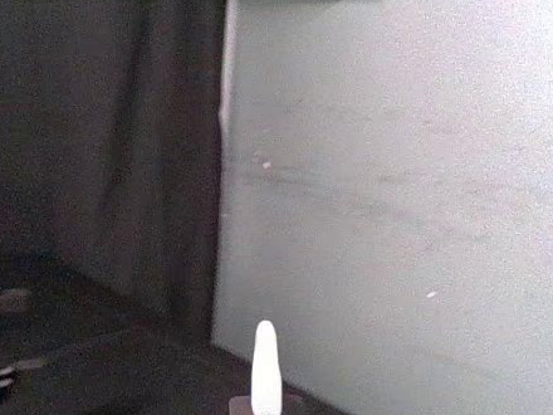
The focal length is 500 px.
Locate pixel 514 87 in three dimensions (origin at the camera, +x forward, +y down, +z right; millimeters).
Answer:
(658, -151, 300)

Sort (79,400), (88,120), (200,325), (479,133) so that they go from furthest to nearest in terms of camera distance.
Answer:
(200,325), (88,120), (479,133), (79,400)

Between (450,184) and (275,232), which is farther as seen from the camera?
(275,232)

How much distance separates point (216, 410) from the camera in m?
0.473

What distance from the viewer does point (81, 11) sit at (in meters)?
0.768

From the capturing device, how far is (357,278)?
815 mm

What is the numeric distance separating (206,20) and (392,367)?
2.162 feet

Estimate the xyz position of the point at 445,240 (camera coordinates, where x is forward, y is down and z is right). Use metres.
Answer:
(0.729, 0.048, 0.240)

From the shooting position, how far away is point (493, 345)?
0.708m

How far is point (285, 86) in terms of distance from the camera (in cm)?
85.2

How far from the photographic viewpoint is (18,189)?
78.2 centimetres

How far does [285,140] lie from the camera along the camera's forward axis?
86.5 cm

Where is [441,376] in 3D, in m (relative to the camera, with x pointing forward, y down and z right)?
(0.752, 0.253, 0.246)

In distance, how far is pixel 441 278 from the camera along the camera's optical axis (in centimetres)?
73.8

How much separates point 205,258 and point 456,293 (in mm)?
448

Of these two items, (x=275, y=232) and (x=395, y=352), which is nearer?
(x=395, y=352)

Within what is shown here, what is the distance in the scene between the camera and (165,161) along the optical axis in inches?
35.32

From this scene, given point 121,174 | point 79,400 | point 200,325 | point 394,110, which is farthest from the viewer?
point 200,325

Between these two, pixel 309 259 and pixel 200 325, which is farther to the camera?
pixel 200 325

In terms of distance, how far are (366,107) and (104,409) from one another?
21.99 inches

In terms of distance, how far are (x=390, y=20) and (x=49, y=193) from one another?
60.6 cm

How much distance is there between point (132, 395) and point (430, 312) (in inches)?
18.24

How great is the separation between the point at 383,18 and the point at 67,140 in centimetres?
53.4
